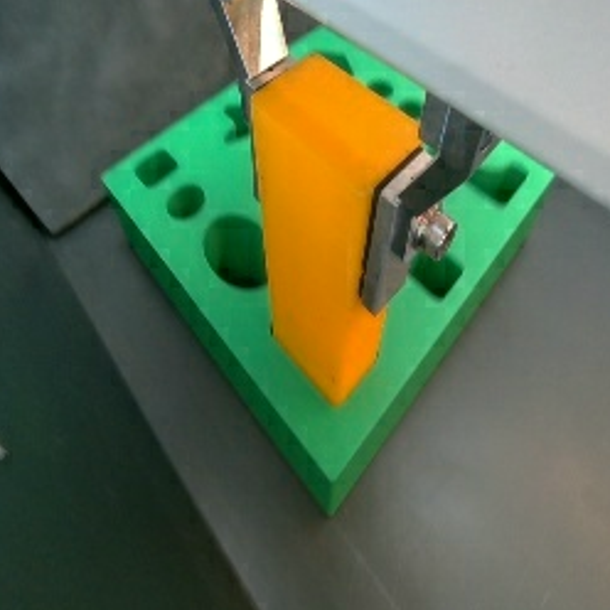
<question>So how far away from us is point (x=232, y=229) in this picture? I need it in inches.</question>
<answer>10.6 inches</answer>
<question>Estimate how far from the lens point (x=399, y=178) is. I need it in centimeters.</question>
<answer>11.4 centimeters</answer>
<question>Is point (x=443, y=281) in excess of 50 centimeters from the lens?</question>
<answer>Nope</answer>
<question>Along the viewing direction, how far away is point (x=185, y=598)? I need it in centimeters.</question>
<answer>15.7 centimeters</answer>
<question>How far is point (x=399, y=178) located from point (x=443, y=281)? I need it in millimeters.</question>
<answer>161 millimeters</answer>
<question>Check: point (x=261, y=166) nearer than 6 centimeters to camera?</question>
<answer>Nope</answer>
